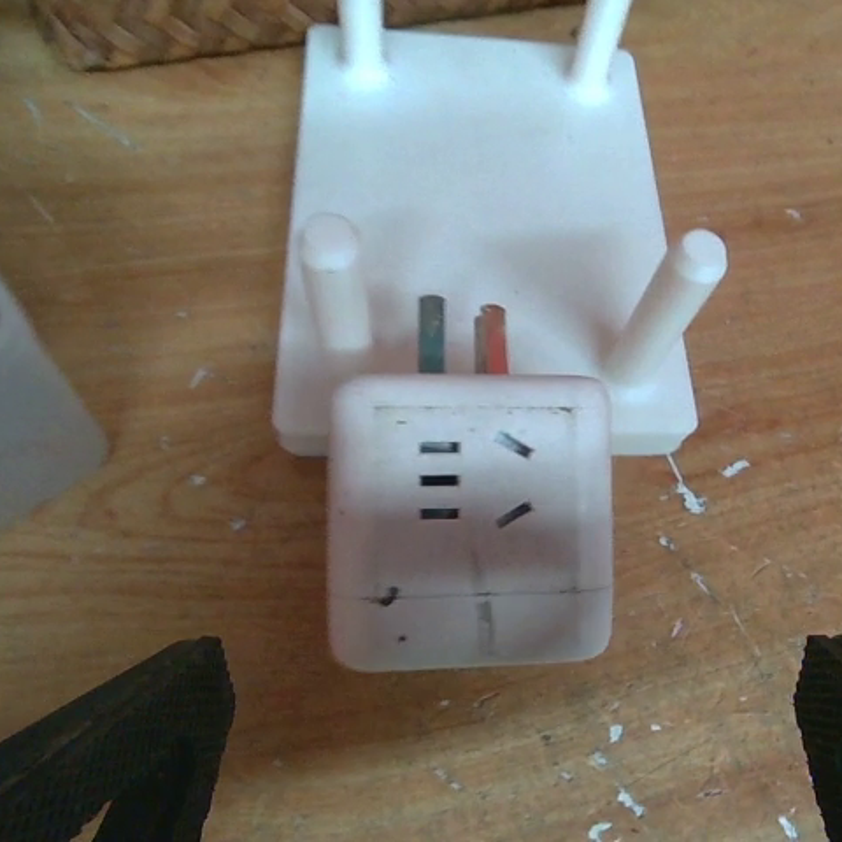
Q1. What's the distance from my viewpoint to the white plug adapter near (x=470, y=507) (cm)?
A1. Estimated at 13.0 cm.

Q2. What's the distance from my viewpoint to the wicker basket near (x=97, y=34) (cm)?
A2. Estimated at 22.3 cm.

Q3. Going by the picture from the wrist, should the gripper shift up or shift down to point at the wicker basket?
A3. The gripper should go up.

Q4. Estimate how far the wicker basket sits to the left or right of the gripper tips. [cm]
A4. Estimate: 13.8 cm to the left.

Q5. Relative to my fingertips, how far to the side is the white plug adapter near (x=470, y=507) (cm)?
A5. Something like 0.8 cm to the left.

